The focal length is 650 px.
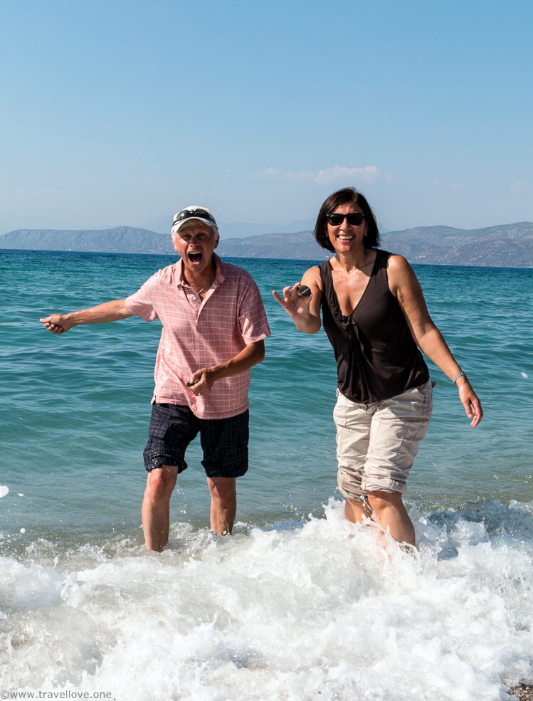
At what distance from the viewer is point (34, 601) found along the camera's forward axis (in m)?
3.33

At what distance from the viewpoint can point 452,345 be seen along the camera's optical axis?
15.1 m

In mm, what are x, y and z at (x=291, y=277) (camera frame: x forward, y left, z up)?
(51219, -1952, 5689)

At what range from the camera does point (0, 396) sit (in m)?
8.10

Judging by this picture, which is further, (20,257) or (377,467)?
(20,257)

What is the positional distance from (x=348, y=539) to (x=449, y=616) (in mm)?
786

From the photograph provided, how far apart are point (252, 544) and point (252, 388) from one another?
17.3ft

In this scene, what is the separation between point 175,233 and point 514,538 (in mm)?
3044

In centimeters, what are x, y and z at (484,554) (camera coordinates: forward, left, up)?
(396, -132, -124)

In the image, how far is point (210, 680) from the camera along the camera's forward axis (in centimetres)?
284

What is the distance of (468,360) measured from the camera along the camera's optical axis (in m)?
13.1

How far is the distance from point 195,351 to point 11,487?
8.72ft

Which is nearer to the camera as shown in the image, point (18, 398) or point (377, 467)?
point (377, 467)

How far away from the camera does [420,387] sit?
3.63 meters

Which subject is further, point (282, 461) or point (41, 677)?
point (282, 461)

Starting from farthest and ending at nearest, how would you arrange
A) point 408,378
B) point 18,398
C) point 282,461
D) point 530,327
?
1. point 530,327
2. point 18,398
3. point 282,461
4. point 408,378

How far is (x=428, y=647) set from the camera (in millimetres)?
3070

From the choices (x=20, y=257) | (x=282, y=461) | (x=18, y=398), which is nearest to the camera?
(x=282, y=461)

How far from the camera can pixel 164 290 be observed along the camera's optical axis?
12.7ft

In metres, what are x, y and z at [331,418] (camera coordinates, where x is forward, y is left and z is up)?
(8.30, -0.82, -0.87)

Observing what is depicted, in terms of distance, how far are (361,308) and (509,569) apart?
1.80 m

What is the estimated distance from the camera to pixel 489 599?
3.52 m

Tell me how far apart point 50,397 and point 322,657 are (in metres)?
6.02
